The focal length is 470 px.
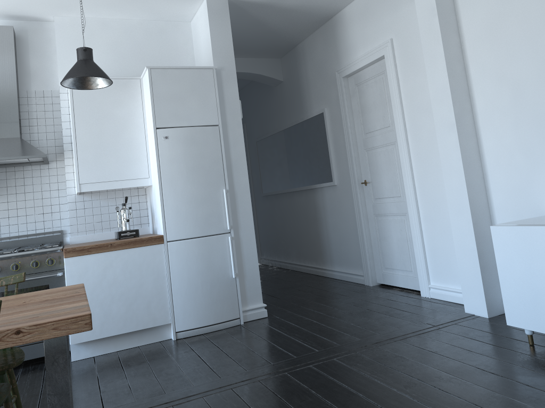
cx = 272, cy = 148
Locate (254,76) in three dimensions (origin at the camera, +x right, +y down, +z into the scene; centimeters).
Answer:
(-26, -104, 681)

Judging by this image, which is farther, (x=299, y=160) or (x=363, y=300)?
(x=299, y=160)

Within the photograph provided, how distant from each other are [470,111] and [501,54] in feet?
1.60

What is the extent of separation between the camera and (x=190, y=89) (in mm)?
4300

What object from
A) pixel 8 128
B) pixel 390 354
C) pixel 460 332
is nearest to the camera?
pixel 390 354

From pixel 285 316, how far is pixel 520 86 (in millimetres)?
2729

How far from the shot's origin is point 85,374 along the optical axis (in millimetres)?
3320

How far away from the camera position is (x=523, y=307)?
9.14 feet

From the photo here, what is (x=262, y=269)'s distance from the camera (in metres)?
7.44

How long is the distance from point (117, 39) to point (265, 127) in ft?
10.5

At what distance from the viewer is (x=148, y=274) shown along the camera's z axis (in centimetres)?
392

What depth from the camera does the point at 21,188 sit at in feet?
14.4

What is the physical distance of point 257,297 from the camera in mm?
4330

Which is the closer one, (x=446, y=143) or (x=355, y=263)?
(x=446, y=143)

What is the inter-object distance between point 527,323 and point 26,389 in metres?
3.23

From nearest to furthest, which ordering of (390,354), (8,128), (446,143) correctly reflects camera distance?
(390,354), (446,143), (8,128)

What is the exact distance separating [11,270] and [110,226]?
98cm

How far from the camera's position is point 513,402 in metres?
2.16

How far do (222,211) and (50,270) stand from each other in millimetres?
1473

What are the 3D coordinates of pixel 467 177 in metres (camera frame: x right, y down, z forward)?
(1.49, 0.23, 3.60)

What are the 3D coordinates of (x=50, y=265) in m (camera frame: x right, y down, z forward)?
(-1.79, 0.95, 3.79)

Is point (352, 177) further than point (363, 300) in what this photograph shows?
Yes

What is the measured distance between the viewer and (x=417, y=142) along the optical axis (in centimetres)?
434
